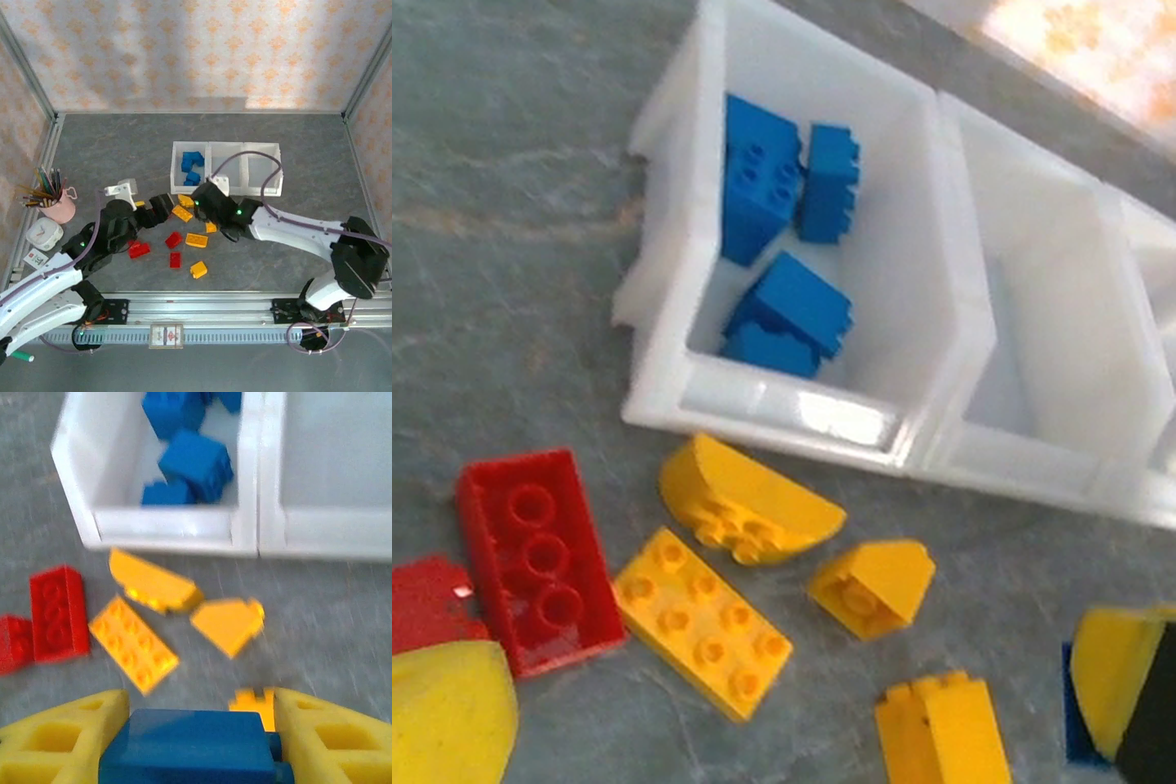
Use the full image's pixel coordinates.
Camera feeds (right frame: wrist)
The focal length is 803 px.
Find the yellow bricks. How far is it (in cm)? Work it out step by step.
Location: (942, 744)
Edge pixels: (883, 755), (1000, 732)
Span in pixels = sqrt((1000 - 883)^2 + (755 - 732)^2) = 119 px
Actual span: about 4.4 cm
Distance = focal length * actual span / span in pixels = 803 * 4.4 / 119 = 29.7 cm
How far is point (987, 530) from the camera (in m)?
0.39
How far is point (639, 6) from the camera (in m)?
0.40
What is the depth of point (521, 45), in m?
0.34
